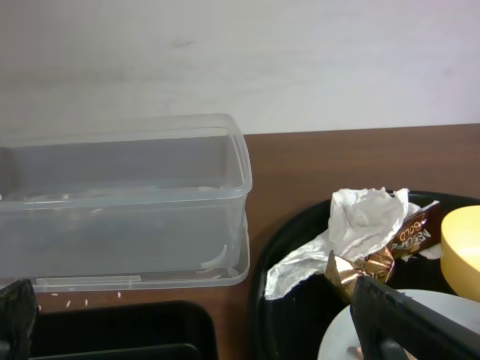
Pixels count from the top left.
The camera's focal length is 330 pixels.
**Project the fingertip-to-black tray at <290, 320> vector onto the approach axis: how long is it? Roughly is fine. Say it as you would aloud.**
Twelve centimetres

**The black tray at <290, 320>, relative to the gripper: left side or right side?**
Right

